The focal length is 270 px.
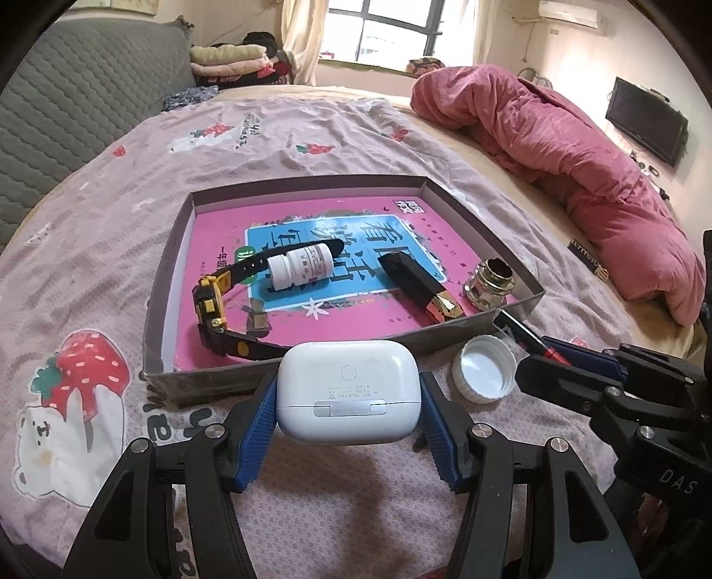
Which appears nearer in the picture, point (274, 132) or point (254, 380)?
point (254, 380)

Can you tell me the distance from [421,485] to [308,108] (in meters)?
0.827

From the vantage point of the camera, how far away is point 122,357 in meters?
0.146

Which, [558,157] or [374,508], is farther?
[558,157]

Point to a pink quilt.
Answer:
(578, 143)

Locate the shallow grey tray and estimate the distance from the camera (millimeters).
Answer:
[160, 290], 163 millimeters

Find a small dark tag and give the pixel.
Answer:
(587, 261)

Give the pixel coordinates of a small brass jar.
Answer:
(489, 285)

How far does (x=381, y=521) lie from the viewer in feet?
0.380

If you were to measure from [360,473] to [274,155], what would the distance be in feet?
1.440

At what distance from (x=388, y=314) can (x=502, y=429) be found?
0.122 metres

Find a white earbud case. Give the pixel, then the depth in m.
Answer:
(347, 392), 0.100 m

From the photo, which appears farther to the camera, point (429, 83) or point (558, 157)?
point (429, 83)

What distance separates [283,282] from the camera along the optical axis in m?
0.194

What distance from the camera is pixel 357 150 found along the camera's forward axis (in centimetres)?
45.3

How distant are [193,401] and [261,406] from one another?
8.2 centimetres

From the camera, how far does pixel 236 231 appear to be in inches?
9.98

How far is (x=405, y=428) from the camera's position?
0.096 meters

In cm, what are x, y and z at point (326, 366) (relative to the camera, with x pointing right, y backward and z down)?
(-1.0, -10.5, 2.4)

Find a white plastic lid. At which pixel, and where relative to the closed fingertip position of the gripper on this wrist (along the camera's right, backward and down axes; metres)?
[482,370], offset (0.099, -0.056, 0.014)

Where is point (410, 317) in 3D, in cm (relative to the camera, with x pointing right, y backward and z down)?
(4.4, -20.4, 0.9)

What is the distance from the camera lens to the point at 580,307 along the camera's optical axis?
0.246 metres

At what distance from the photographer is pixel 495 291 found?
0.661 ft
